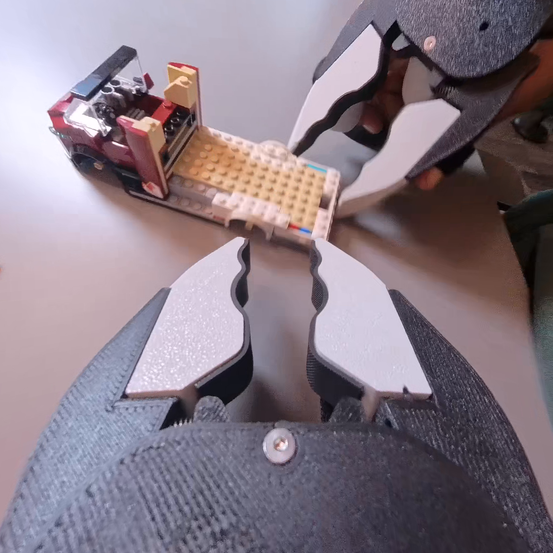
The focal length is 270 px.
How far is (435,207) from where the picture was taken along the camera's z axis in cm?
22.5

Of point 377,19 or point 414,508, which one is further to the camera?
point 377,19

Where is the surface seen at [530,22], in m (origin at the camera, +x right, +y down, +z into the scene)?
(0.113, -0.113, 0.110)

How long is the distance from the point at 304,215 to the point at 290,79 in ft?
0.596

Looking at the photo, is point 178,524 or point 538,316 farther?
point 538,316

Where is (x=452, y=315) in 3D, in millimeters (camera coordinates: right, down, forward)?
(123, 26, 187)

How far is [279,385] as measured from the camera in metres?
0.151

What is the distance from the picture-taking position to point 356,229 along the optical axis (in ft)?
0.662

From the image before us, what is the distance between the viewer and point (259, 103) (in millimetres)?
240

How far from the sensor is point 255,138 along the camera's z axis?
22.1 centimetres

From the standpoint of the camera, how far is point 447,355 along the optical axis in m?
0.072

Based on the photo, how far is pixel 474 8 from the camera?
0.119 meters

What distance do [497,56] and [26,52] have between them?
0.331 meters

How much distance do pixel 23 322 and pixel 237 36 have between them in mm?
322

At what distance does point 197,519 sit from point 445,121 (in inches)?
7.28

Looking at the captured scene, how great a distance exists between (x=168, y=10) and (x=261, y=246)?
296 millimetres

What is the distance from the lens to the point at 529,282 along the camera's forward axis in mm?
213

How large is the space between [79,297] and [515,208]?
34.5 centimetres

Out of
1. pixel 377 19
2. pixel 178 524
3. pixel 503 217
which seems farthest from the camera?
pixel 503 217

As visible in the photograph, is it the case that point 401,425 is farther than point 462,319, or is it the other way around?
point 462,319

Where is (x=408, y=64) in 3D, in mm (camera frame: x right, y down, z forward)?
(83, -134, 159)

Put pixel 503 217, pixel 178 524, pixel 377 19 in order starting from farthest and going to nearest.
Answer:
1. pixel 503 217
2. pixel 377 19
3. pixel 178 524

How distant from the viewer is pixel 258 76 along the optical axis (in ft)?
0.836
